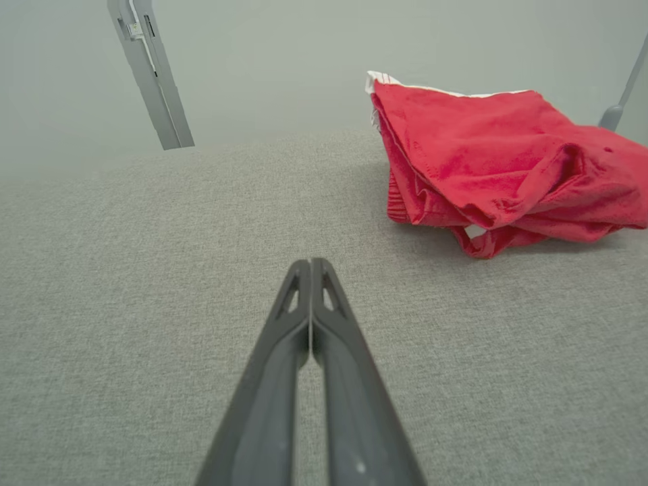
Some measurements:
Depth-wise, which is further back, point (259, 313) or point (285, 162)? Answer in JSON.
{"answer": "point (285, 162)"}
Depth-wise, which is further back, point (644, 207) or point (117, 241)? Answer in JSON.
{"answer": "point (117, 241)"}
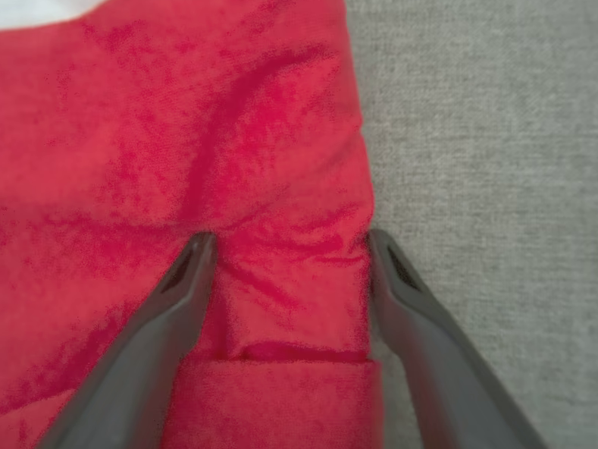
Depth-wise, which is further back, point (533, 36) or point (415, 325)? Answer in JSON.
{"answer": "point (533, 36)"}
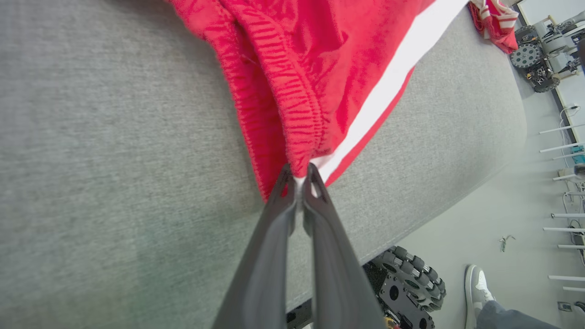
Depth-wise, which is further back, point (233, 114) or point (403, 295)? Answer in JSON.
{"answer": "point (403, 295)"}
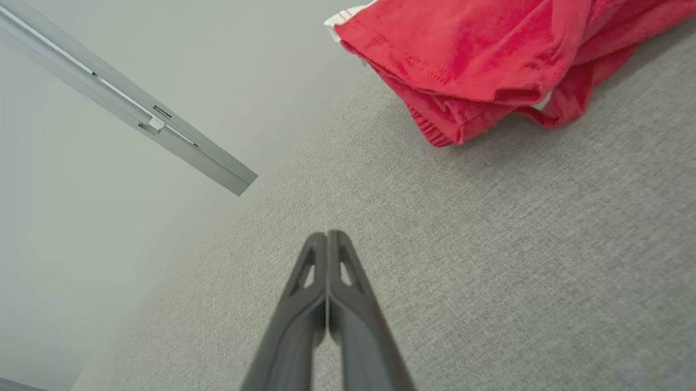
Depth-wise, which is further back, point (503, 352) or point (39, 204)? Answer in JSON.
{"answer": "point (39, 204)"}
